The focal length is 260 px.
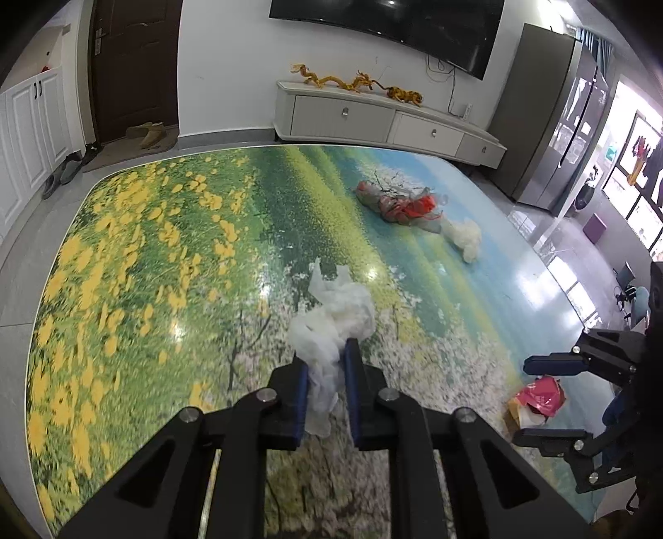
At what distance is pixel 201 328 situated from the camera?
140mm

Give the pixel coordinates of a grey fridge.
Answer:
[551, 116]

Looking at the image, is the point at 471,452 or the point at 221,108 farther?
the point at 221,108

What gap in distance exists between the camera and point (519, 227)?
1418mm

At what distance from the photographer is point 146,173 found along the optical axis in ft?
0.784

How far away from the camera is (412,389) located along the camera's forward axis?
5.43 inches

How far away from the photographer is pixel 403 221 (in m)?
0.236

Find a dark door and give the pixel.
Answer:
(132,66)

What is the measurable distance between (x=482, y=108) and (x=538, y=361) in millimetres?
2357

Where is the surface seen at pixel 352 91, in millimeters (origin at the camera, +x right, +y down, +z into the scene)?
(141, -1078, 1164)

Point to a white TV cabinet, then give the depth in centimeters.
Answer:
(389, 120), 123.3 centimeters

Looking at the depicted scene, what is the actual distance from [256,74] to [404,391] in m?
1.594

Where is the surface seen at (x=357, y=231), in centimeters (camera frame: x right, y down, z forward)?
(2.6, -4.3, 22.1)

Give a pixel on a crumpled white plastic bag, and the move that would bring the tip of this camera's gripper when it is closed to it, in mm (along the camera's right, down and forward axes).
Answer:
(335,315), offset (4, -18, -10)

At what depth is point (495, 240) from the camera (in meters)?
0.266

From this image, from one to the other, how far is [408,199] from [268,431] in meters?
0.223

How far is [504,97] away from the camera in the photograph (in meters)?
1.373

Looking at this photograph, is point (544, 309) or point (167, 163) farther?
point (167, 163)

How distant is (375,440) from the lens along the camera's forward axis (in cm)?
6.3

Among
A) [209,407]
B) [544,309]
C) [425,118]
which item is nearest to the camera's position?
[209,407]

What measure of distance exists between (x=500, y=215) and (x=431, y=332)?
0.279 metres
